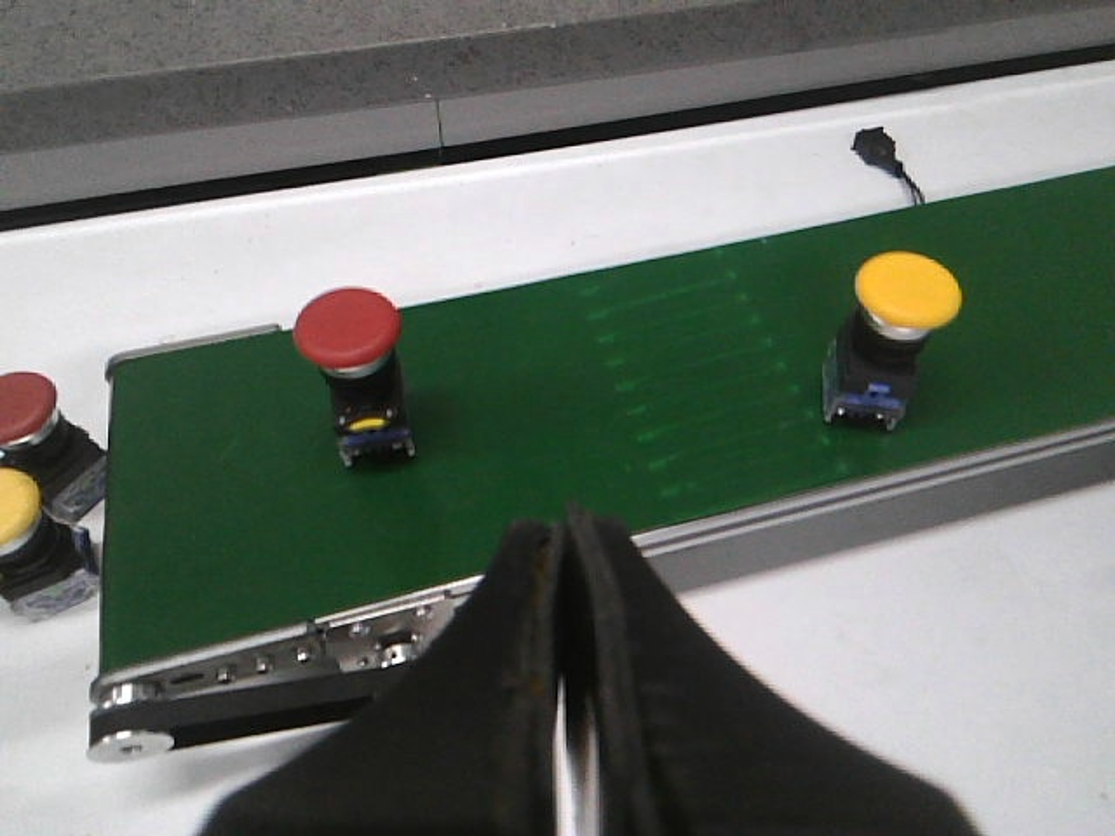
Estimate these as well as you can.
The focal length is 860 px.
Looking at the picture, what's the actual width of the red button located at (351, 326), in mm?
The red button located at (351, 326) measures 38 millimetres across.
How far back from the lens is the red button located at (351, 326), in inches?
Looking through the camera, the red button located at (351, 326) is about 12.5 inches away.
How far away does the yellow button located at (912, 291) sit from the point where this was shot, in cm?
Along the camera's viewing axis, the yellow button located at (912, 291) is 33.5 centimetres out.
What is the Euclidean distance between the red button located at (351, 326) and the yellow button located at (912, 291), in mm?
The actual distance between the red button located at (351, 326) and the yellow button located at (912, 291) is close to 215 millimetres.
